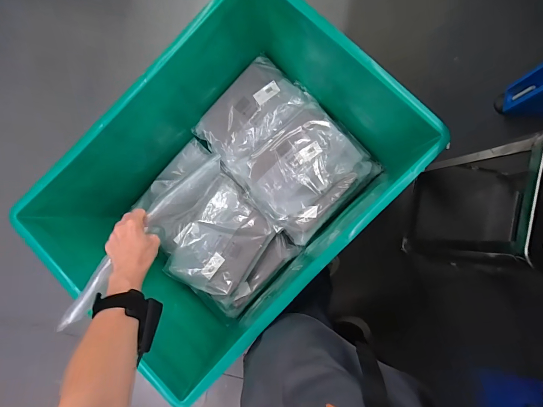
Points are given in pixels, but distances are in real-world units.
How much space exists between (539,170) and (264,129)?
729mm

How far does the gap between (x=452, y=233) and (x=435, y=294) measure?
239 millimetres

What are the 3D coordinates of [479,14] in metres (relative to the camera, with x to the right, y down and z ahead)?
(0.836, -0.762, 1.183)

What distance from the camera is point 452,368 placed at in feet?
3.54

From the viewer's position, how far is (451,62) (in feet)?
4.14

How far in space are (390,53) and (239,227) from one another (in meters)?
1.06

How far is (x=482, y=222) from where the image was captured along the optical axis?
112.9cm

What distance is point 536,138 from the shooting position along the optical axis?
58.5 cm

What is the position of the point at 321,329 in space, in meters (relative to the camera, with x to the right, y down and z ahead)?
(0.106, 0.266, 0.622)

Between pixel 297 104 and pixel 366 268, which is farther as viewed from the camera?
pixel 366 268

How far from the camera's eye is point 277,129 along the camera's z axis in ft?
3.35

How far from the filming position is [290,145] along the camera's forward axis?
95.7 centimetres

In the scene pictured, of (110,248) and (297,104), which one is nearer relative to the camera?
(110,248)

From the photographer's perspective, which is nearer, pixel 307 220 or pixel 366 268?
pixel 307 220

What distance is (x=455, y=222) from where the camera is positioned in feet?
3.69

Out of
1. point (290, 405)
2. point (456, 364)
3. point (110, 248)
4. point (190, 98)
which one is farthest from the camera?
point (456, 364)

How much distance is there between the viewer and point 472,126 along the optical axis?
1.25 meters

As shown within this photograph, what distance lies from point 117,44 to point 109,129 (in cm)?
129.4

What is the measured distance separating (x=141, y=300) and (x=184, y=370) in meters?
0.46

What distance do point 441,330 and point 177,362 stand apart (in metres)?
0.95

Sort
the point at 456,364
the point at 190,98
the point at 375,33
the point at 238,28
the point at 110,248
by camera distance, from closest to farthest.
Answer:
the point at 110,248 < the point at 238,28 < the point at 190,98 < the point at 456,364 < the point at 375,33

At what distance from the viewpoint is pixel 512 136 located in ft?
3.71

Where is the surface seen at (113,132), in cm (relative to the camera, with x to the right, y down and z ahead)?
(-44.7, -20.3, 83.5)
